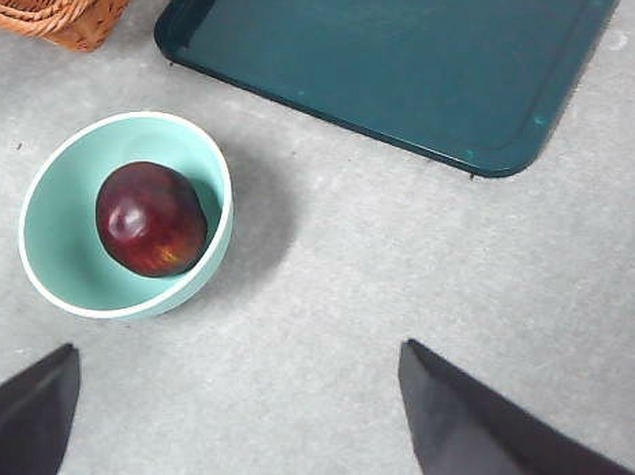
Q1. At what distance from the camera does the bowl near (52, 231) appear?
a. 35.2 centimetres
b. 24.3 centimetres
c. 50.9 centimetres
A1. a

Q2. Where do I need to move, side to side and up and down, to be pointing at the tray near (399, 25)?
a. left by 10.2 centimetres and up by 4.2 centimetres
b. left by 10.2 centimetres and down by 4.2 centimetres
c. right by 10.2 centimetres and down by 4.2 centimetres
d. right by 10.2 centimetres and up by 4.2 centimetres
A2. d

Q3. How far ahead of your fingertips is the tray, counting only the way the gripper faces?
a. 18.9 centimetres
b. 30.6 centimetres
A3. b

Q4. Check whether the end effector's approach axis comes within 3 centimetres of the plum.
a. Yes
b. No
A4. b

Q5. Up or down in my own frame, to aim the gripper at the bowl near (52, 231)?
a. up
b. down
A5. b

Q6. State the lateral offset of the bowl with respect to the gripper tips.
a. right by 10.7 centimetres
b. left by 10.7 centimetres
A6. b

